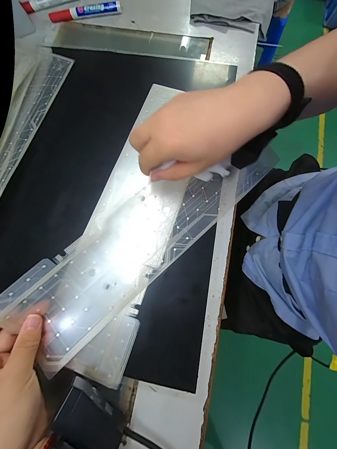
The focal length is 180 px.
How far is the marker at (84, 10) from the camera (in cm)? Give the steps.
Edges: (49, 17), (121, 7)
Physical span parallel to the image plane ≈ 14.2 cm
Span in the image = √((121 − 49)² + (17 − 7)²) = 73 px
Distance from the camera = focal length × physical span ÷ span in the image = 180 × 14.2 ÷ 73 = 35.0 cm
